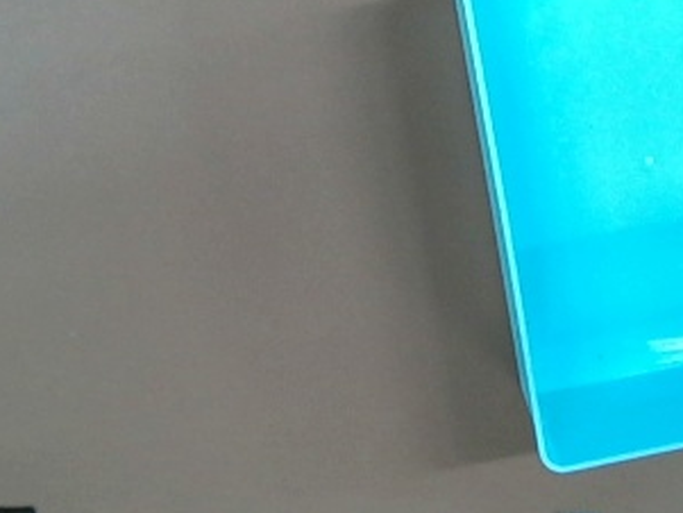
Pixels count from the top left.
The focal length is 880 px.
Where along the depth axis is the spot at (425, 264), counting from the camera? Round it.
61 centimeters

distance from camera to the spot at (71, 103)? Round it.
59 centimeters

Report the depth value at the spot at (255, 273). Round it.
62 centimeters

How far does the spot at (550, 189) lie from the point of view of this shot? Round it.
60 centimeters

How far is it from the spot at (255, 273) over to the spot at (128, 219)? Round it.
10 centimeters

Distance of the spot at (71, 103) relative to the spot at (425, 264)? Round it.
27 centimeters

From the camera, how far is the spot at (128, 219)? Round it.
61 centimeters

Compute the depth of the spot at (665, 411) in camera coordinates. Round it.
57 centimeters

